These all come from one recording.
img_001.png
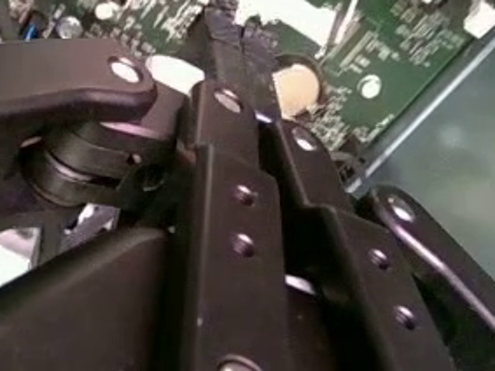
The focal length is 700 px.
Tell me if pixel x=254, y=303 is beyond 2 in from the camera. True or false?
true

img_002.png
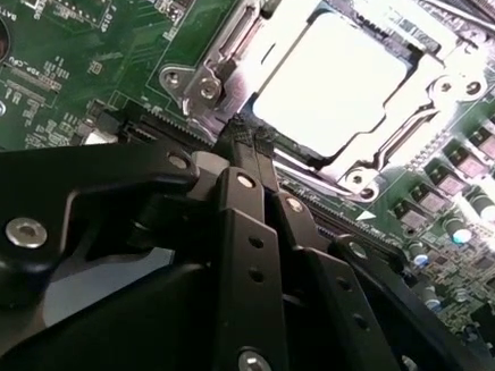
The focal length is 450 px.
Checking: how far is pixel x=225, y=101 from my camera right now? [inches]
6.3

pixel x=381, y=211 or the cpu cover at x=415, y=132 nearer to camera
cpu cover at x=415, y=132

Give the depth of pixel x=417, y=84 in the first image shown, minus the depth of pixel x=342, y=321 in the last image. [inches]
6.1

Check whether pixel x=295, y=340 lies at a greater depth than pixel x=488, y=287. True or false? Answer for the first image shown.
false

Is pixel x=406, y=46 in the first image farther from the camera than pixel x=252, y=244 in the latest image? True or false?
true

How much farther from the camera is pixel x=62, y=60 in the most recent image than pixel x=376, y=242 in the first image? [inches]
2.0

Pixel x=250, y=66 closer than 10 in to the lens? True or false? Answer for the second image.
true

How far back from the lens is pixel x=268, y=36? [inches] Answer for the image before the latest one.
6.3

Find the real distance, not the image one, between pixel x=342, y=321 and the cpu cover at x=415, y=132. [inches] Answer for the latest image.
4.4

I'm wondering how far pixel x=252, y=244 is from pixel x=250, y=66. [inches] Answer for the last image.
3.1

